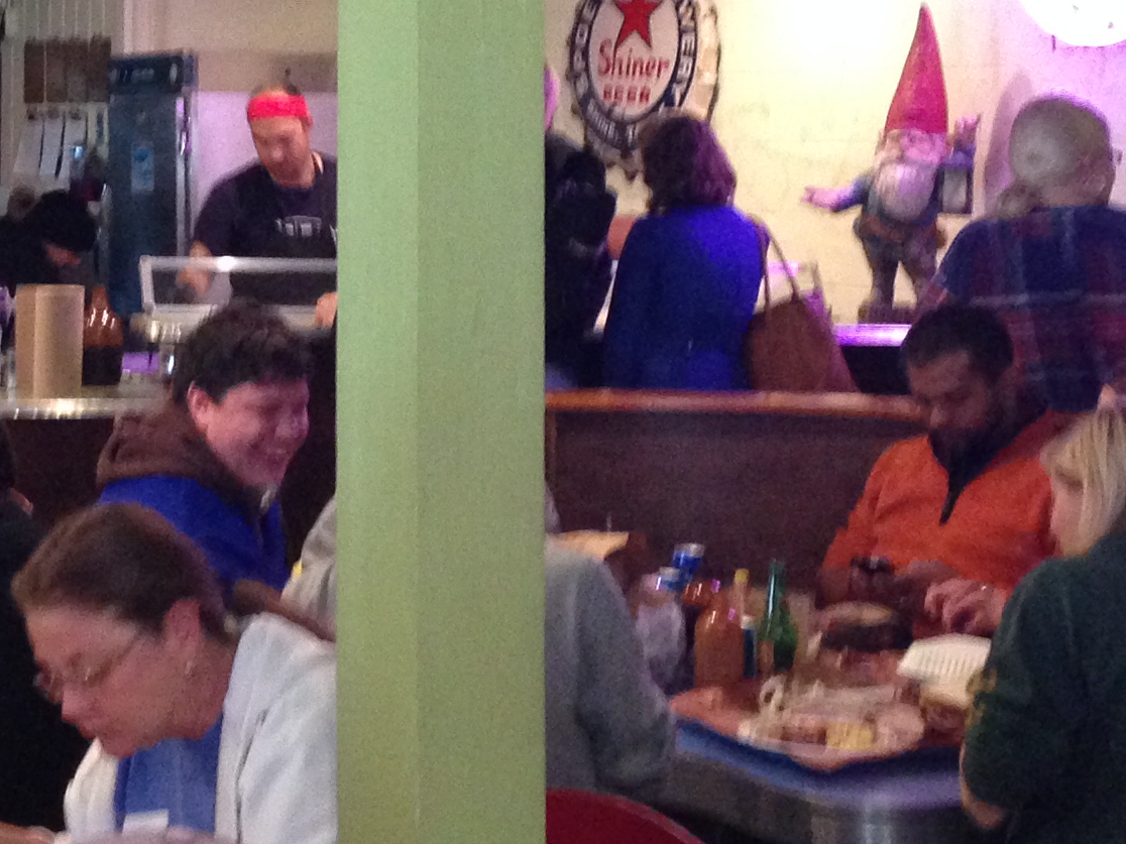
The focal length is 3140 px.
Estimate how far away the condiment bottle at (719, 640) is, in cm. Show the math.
Edge pixels: (721, 587), (720, 686)
Real size ≈ 15.8 cm
Apparent size = √((721 − 720)² + (686 − 587)²) = 99 px
Distance = focal length × real size / apparent size = 3140 × 15.8 / 99 = 501.1 cm
